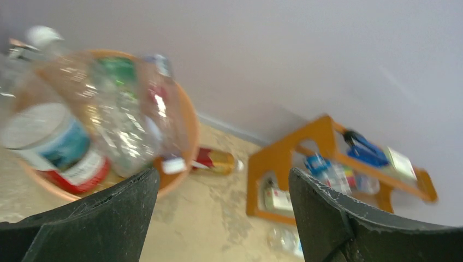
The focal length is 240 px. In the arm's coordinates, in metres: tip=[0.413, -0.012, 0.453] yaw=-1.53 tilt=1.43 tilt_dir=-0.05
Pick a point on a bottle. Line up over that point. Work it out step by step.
Bottle: pixel (158, 95)
Going straight down, the gripper lands at: (106, 244)
Offset right in the image ≈ -0.018 m (measured parallel to the ground, though from here the point appears right of the landing spot)
Offset up in the image ≈ 0.175 m
Image right, in the arm's axes = (cos(yaw), sin(yaw)) = (cos(-1.53), sin(-1.53)) = (0.041, -0.999)
Image up, in the arm's axes = (-sin(yaw), cos(yaw)) = (0.999, 0.041)
Move = offset right · image right + offset up · image up = -0.018 · (0.041, -0.999) + 0.175 · (0.999, 0.041) = (0.174, 0.025) m
Target = tip + move = (0.413, -0.012) + (0.174, 0.025) = (0.587, 0.013) m
Distance to move = √(0.174² + 0.025²) = 0.176 m
Lined up before moving (within 0.02 m)? 0.176 ≥ 0.02, so no
